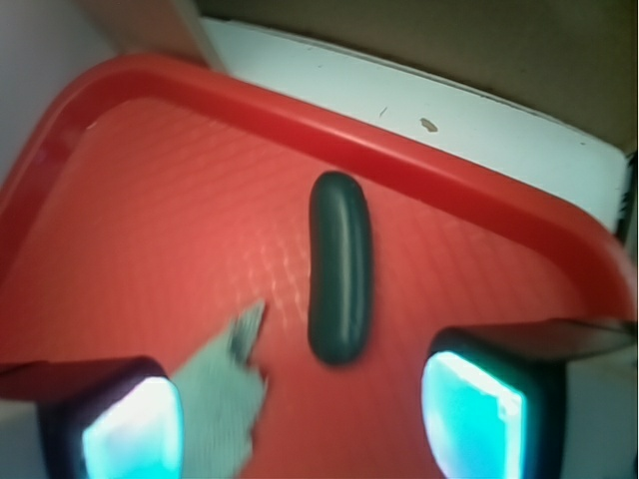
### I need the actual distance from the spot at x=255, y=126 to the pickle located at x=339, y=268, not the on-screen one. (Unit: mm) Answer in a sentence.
The Euclidean distance from the spot at x=255, y=126 to the pickle located at x=339, y=268 measures 82 mm.

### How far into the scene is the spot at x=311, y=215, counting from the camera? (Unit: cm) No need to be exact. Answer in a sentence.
The distance from the camera to the spot at x=311, y=215 is 14 cm.

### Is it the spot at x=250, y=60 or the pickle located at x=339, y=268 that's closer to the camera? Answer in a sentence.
For the spot at x=250, y=60 versus the pickle located at x=339, y=268, closer to the camera is the pickle located at x=339, y=268.

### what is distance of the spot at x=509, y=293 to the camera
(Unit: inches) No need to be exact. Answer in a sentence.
Seen from the camera, the spot at x=509, y=293 lies at a depth of 5 in.

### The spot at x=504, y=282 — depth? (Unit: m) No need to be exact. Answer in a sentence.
The spot at x=504, y=282 sits 0.13 m from the camera.

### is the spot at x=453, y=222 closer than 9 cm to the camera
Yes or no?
No.

